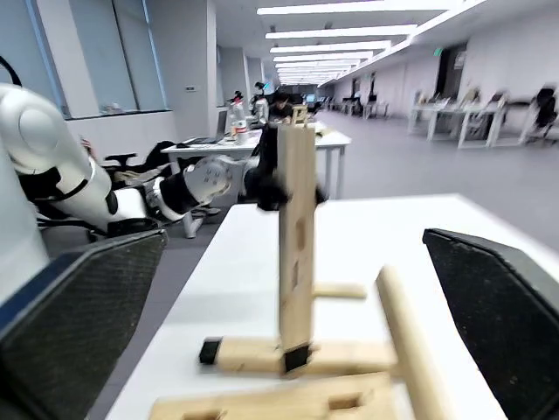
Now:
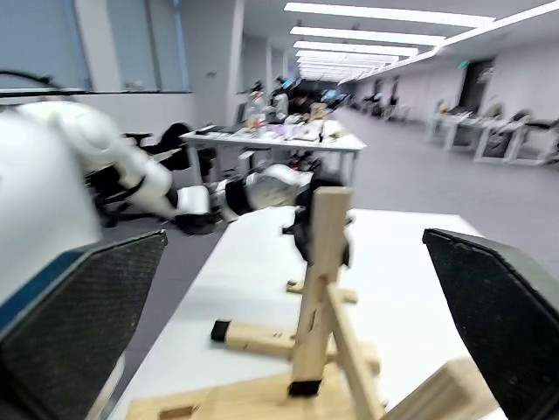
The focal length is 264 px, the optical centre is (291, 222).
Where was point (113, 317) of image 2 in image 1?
on the gripper
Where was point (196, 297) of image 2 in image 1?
[179, 314]
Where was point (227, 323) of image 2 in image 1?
[217, 342]
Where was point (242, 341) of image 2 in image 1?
[237, 360]
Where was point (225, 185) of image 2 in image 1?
moved
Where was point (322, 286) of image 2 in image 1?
moved
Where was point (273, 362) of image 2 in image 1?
[275, 382]
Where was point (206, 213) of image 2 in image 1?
moved
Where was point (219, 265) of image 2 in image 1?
[207, 277]
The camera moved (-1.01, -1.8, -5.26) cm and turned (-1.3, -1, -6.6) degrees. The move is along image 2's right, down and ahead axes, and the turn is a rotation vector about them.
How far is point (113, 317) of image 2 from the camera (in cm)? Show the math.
In image 1: it moves with the camera, so can't triangulate
Estimated depth ≈ 6.9 cm
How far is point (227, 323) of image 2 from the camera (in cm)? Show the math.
In image 1: (217, 342)
Lens distortion: small
With the camera's turn undone = (217, 342) rotated by (1.3, 1, 6.6) degrees = (210, 325)
Disparity in x = 210 − 227 = -17 px
Pixels from centre = 210 − 291 = -81 px
Depth = (focal length × move right − pixels from centre × move ahead) / disparity = (264 × (-1.01) − (-81) × (-5.26)) / (-17) = (-266.64 − 426.06) / (-17) = -692.7 / (-17) = 40.7 cm
